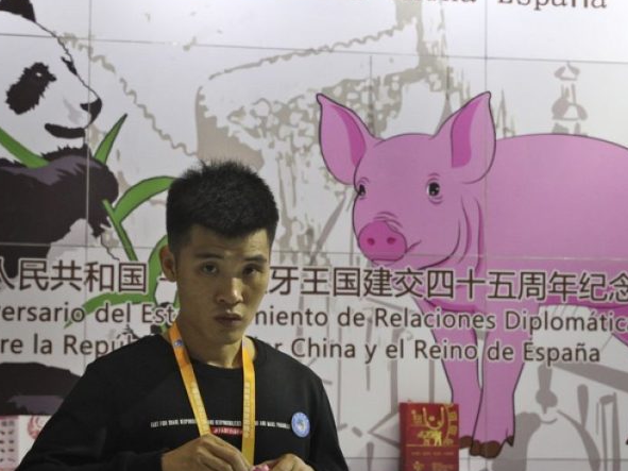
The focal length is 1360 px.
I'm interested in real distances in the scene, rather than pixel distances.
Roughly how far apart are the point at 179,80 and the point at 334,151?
0.71 m

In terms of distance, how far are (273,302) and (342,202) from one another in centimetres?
51

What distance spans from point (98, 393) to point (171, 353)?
0.13 metres

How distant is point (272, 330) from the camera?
5581 mm

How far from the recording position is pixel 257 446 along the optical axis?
73.0 inches

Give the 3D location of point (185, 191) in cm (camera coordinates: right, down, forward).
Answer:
(-19, -6, 201)

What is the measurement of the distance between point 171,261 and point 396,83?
3.83 meters

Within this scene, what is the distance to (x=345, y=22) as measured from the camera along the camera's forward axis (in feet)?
18.8

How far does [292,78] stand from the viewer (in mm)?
5647

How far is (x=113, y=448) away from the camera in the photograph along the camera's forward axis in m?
1.85

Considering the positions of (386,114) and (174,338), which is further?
(386,114)

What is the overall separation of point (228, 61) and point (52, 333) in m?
1.33

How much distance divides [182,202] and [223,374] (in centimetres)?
27

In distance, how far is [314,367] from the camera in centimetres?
560

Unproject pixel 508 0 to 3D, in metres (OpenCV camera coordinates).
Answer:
(0.83, -1.01, 5.88)

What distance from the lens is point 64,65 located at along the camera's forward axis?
17.9 feet

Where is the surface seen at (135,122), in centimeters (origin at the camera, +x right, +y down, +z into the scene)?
(-73, -46, 548)

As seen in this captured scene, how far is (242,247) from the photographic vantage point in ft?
6.37

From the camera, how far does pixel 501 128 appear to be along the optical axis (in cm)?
580

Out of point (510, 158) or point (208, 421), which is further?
point (510, 158)

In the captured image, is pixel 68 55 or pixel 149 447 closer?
pixel 149 447
